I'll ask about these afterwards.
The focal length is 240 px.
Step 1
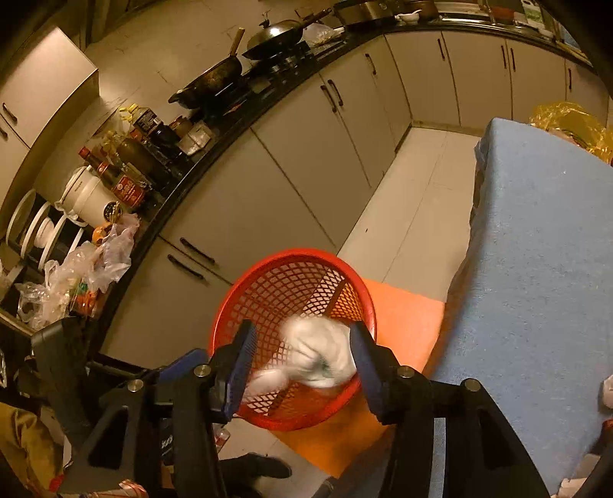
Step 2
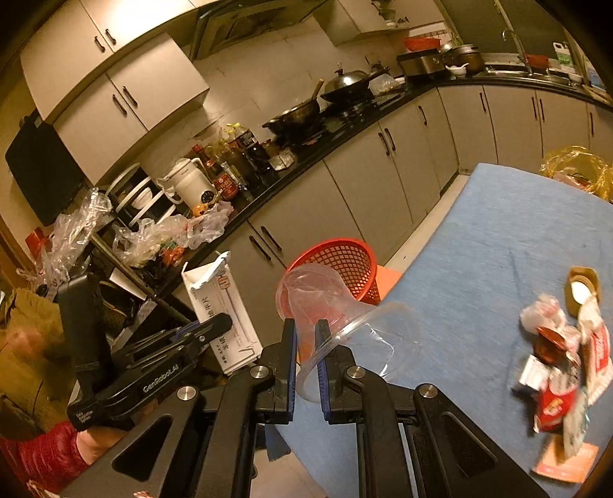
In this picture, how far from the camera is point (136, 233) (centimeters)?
71.7 cm
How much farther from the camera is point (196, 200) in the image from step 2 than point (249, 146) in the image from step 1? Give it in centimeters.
31.7 cm
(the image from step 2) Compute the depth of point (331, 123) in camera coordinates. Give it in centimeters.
105.6 cm
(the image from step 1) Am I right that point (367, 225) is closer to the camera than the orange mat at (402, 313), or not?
nope
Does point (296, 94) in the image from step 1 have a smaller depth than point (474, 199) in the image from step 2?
nope
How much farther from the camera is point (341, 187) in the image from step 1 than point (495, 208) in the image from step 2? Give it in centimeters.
66.1 cm
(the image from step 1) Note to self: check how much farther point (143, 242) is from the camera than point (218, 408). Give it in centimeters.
41.0 cm
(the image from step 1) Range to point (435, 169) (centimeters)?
110.6 cm
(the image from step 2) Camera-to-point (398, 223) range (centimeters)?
125.6 cm
